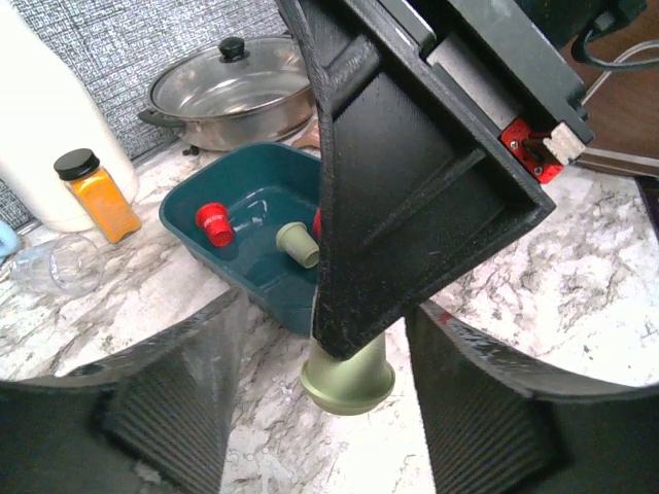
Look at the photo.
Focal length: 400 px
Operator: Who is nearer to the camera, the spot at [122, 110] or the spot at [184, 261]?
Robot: The spot at [184, 261]
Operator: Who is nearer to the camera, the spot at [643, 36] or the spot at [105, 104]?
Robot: The spot at [643, 36]
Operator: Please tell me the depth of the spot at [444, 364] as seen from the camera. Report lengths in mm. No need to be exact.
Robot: 98 millimetres
